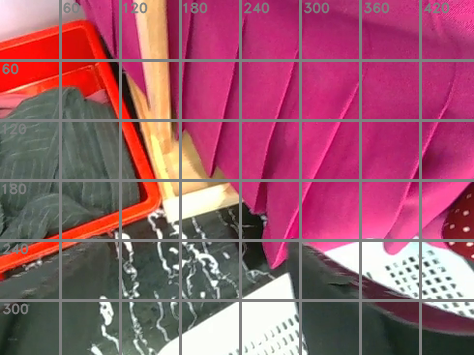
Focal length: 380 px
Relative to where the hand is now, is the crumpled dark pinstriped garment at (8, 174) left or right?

left

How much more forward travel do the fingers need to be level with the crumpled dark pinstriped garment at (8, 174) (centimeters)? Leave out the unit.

24.5

